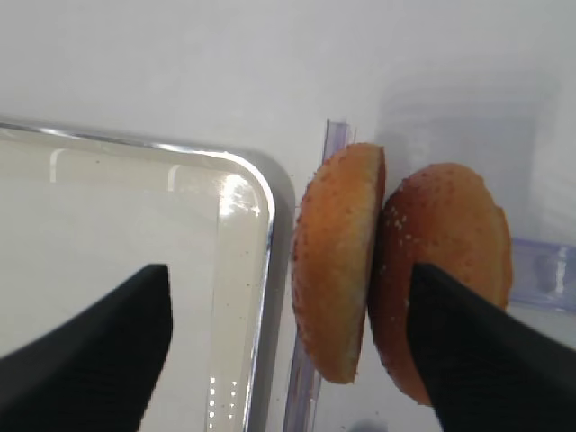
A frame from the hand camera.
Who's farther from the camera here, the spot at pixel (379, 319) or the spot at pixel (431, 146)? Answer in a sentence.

Of the spot at pixel (379, 319) and the spot at pixel (431, 146), the camera is farther from the spot at pixel (431, 146).

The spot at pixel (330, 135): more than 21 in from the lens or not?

no

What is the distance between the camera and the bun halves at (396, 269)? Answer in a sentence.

The bun halves at (396, 269) have a depth from the camera of 6 in.

